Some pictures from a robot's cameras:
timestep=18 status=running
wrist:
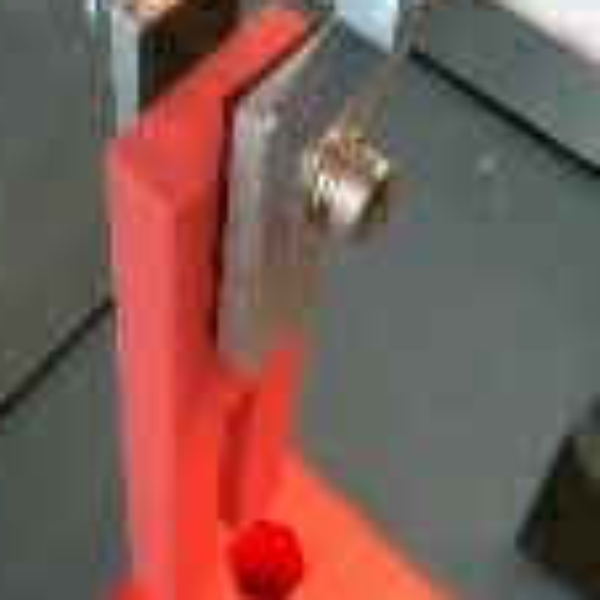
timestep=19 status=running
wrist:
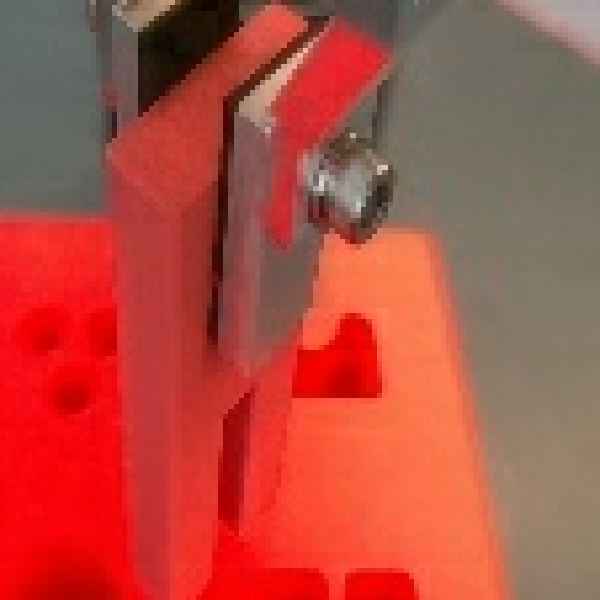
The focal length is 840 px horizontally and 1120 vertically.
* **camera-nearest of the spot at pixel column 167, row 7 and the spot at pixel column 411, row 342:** spot at pixel column 167, row 7
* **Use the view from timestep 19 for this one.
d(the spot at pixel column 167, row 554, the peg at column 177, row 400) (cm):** 3.9
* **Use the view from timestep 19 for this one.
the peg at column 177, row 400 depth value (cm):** 13.5
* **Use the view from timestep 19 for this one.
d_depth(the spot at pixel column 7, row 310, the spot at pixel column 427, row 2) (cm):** 15.2
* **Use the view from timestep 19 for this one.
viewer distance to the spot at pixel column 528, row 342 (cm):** 35.5
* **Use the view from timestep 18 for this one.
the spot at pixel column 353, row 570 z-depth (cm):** 37.6
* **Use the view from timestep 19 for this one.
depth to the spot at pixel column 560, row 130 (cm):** 43.1
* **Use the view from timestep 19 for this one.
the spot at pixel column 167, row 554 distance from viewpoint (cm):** 16.3
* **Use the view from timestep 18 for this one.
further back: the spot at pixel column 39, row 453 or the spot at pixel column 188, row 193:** spot at pixel column 39, row 453
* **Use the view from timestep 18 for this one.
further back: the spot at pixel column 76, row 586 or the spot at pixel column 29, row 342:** spot at pixel column 29, row 342
